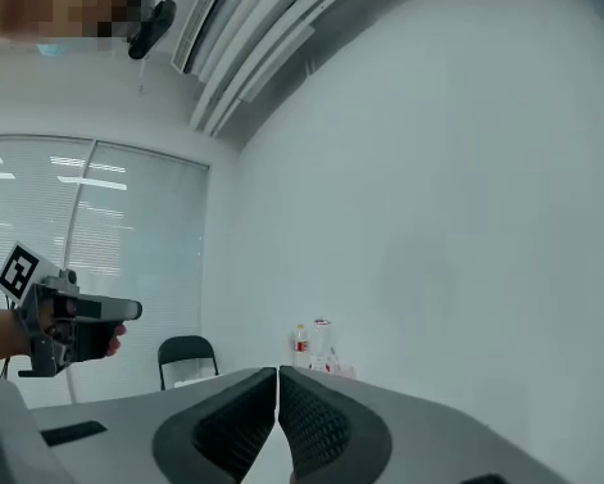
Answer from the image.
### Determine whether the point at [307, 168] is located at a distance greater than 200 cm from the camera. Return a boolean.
False

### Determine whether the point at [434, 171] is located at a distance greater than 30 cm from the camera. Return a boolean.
True

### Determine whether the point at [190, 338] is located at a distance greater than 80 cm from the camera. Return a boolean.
True

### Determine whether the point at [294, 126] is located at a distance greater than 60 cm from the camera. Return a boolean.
True

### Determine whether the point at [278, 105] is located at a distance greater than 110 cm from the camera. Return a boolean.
True

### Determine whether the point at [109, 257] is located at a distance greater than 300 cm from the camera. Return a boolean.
False

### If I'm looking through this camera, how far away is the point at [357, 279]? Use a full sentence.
The point at [357, 279] is at a depth of 74.7 cm.

